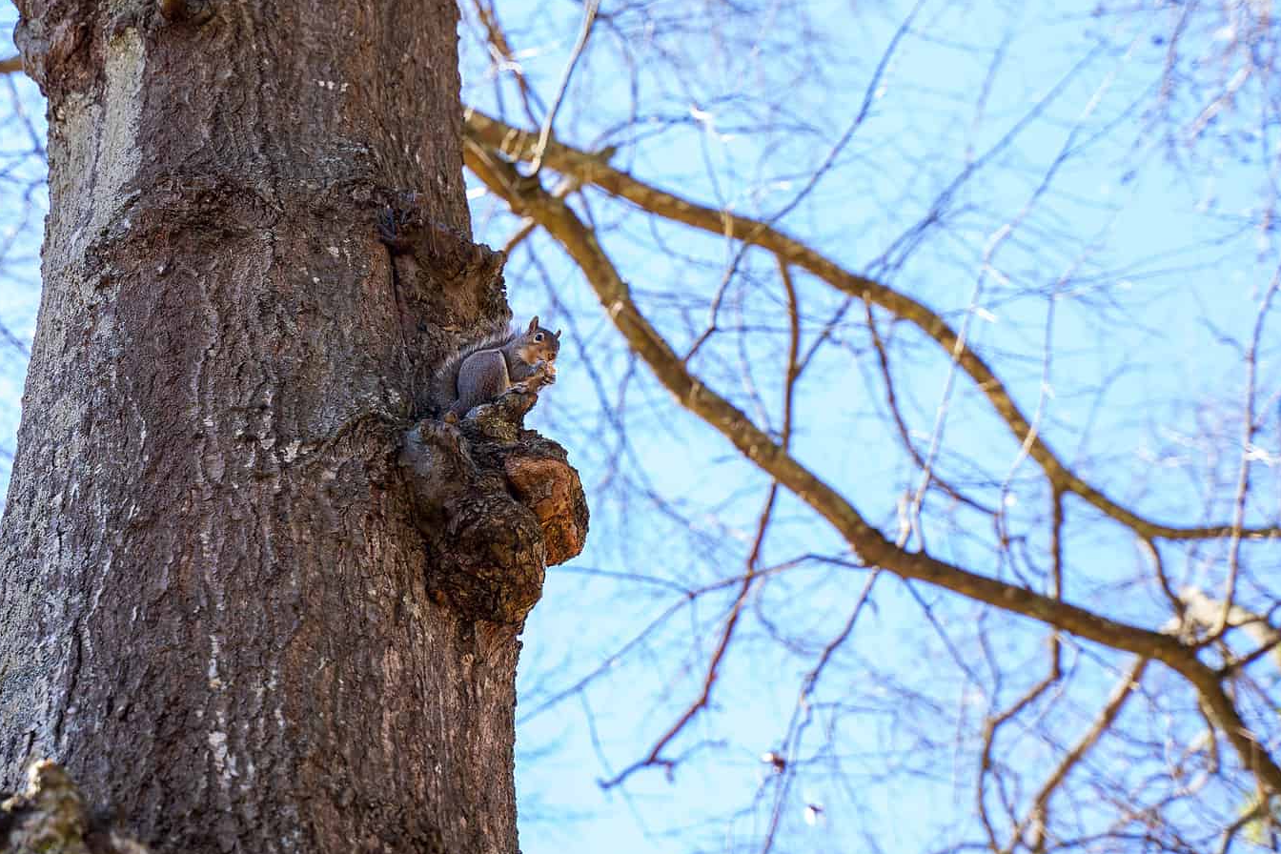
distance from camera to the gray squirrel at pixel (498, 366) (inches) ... 130.5
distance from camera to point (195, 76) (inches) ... 133.6
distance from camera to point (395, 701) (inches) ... 111.7
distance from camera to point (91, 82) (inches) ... 138.0
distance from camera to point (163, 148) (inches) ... 130.5
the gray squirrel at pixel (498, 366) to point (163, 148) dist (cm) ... 49.5
